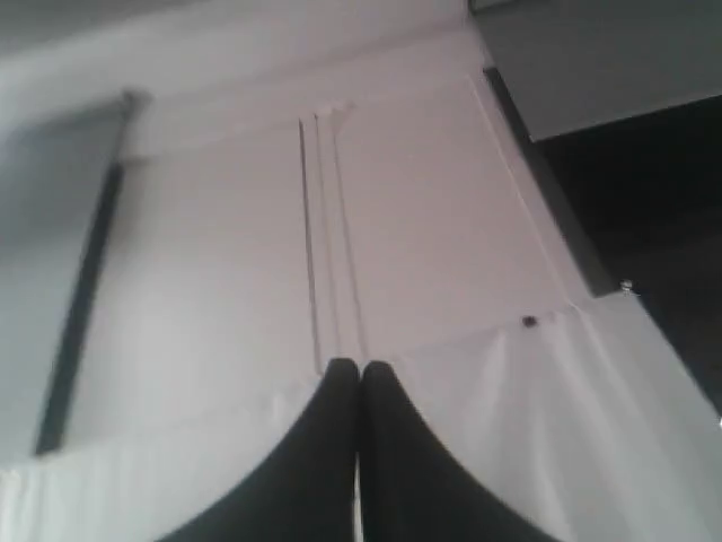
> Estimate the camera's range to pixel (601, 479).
The camera is 431 millimeters from pixel (601, 479).
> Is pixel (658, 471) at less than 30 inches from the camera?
Yes.
